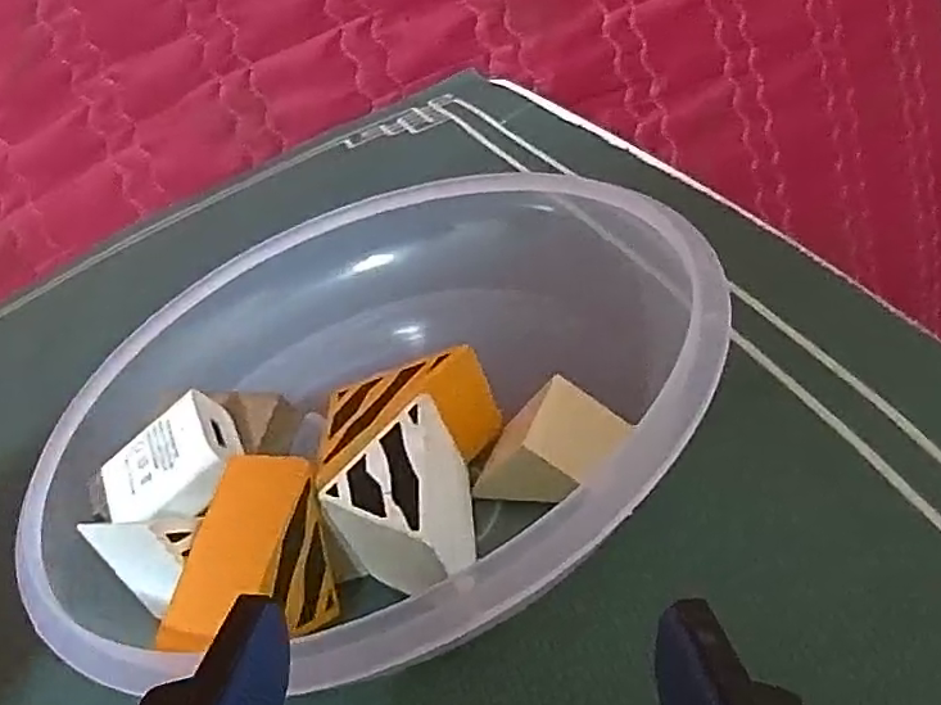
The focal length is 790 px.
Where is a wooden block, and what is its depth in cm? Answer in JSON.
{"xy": [561, 435], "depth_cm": 19.7}
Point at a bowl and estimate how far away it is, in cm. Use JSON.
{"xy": [575, 280], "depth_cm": 26.9}
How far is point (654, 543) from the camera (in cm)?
18.5
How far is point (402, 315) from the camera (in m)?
0.298
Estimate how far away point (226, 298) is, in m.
0.303
